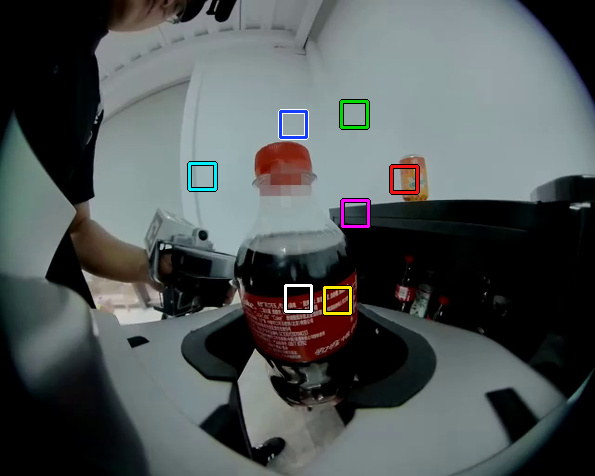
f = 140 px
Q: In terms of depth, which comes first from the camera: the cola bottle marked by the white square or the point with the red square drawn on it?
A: The cola bottle marked by the white square.
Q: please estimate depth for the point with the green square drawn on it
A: 620 millimeters.
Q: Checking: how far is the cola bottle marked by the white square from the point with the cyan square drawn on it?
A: 1029 millimeters.
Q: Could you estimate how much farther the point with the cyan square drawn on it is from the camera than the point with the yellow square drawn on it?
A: 698 millimeters.
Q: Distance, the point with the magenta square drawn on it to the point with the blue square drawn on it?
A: 961 millimeters.
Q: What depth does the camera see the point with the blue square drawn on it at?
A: 836 millimeters.
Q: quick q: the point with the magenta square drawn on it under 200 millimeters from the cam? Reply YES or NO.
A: NO.
